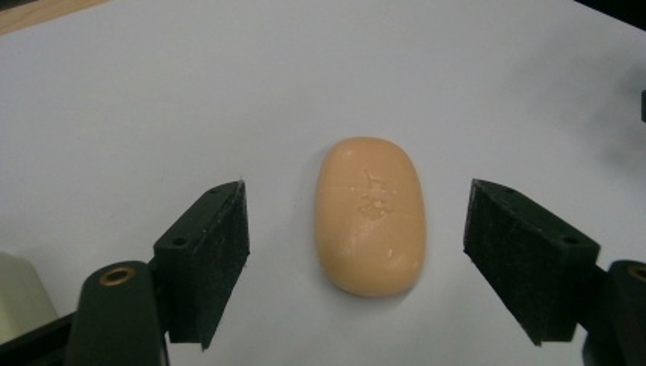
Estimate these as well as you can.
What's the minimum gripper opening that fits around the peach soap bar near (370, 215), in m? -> 0.054m
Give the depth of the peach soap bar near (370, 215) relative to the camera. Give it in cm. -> 15.8cm
